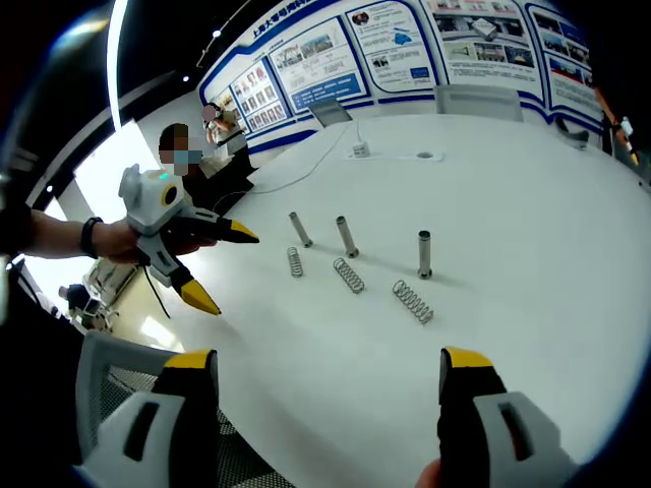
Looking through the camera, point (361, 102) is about 189.6 cm away.
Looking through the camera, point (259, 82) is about 226.2 cm away.
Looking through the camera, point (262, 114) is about 272.5 cm away.
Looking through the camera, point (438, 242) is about 24.0 cm away.
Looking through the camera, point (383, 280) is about 23.0 cm away.
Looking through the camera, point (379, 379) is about 15.4 cm away.
